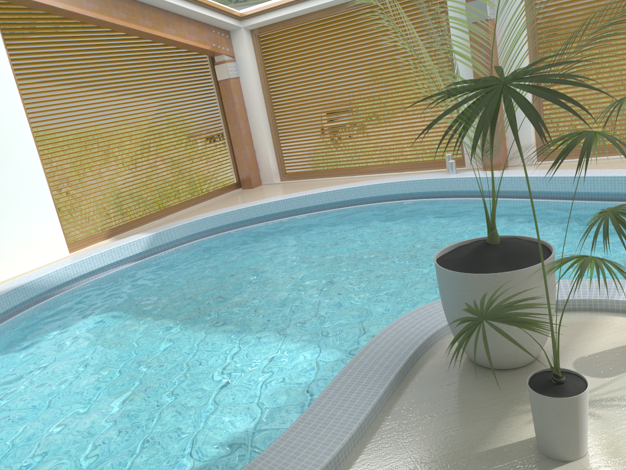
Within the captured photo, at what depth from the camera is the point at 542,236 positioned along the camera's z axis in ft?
19.5

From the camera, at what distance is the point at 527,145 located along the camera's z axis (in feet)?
27.2

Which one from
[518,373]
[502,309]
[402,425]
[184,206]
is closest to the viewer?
[502,309]

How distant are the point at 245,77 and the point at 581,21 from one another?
5914mm

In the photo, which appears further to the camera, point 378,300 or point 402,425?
point 378,300

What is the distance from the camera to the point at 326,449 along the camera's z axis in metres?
2.63

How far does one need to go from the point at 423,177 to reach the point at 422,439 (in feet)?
20.7

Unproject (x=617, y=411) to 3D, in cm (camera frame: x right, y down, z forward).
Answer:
(146, 84, 263)

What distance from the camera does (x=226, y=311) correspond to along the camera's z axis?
555 centimetres

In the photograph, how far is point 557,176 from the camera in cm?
706

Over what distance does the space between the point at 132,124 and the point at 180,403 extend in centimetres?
1265

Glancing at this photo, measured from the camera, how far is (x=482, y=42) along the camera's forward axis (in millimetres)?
2403

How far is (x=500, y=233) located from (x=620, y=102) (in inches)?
140

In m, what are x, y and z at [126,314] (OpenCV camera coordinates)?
(-2.06, 0.87, 6.04)

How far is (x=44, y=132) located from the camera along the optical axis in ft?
48.0

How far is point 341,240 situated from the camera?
23.8 ft

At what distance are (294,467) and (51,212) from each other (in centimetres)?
673

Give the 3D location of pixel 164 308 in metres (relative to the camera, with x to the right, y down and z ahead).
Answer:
(-1.62, 0.80, 5.99)

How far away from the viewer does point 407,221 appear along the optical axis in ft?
24.7

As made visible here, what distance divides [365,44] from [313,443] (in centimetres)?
833

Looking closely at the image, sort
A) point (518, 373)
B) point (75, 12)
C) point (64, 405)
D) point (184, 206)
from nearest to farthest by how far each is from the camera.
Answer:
point (518, 373)
point (64, 405)
point (75, 12)
point (184, 206)

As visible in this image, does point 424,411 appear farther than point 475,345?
Yes

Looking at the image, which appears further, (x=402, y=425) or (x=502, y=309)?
(x=402, y=425)
